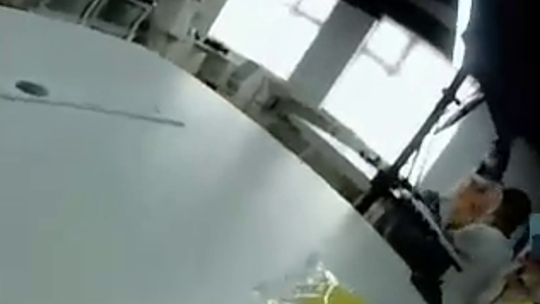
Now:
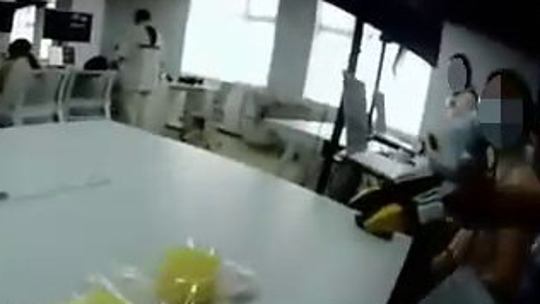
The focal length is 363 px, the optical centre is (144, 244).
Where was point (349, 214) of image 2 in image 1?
[403, 265]
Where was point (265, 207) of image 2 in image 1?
[342, 229]
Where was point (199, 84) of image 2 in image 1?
[223, 53]
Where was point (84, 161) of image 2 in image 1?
[142, 86]
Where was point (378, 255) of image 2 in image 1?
out of view
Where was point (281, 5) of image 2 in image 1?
[332, 13]
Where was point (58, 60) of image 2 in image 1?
out of view
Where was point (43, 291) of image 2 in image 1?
out of view
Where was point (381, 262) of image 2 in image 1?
out of view
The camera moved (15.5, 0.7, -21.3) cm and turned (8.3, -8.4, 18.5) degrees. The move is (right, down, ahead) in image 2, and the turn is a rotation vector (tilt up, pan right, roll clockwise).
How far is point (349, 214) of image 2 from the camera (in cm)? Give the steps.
Match in image 1: (403, 265)
Lens distortion: too large to triangulate
Depth: about 77.8 cm
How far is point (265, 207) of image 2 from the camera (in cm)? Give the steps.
Match in image 1: (342, 229)
Lens distortion: too large to triangulate
Depth: about 73.0 cm
